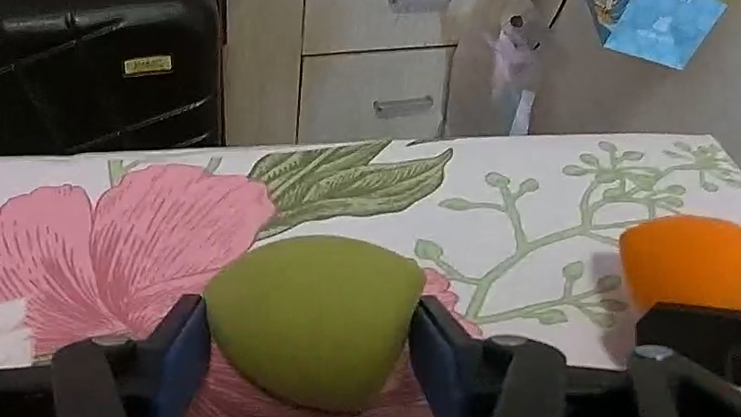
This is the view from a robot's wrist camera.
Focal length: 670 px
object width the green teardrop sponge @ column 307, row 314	4.4 centimetres
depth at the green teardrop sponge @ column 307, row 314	13.4 centimetres
